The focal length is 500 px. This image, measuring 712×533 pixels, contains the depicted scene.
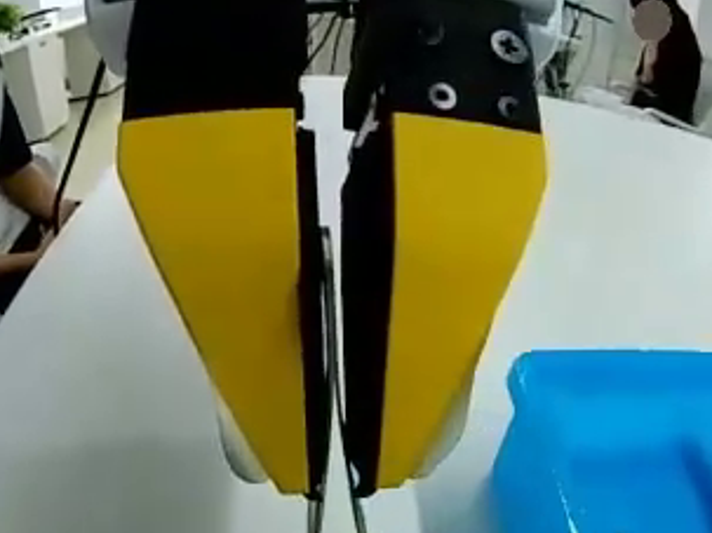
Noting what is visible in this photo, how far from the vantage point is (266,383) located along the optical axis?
55 mm

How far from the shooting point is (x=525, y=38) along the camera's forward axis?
0.06 m

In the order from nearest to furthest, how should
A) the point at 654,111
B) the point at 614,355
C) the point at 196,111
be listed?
the point at 196,111 → the point at 614,355 → the point at 654,111

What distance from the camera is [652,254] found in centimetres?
31.6

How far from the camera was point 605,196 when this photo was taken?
39.2cm

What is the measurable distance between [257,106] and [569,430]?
155 millimetres

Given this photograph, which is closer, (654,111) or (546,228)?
(546,228)

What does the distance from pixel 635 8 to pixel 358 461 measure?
2.25m

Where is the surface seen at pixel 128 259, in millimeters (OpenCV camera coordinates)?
(-133, -8, 271)

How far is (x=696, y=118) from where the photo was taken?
1.71 metres

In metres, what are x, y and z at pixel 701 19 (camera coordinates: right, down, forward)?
(2.614, -2.078, 2.822)

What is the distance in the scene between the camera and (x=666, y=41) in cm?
163.6

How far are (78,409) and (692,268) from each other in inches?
15.48

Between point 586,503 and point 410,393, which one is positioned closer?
point 410,393

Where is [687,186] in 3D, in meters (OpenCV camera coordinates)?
(0.362, -0.106, 0.459)

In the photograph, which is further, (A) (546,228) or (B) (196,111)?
(A) (546,228)

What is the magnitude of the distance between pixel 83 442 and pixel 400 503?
125 millimetres

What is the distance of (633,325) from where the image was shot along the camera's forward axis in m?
0.25

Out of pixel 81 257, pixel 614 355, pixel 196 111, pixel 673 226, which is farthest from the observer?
pixel 673 226

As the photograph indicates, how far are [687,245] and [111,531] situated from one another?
1.378 ft

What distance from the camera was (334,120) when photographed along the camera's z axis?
1.604 feet

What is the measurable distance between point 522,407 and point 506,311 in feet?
0.40

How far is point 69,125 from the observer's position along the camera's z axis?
2.96 meters
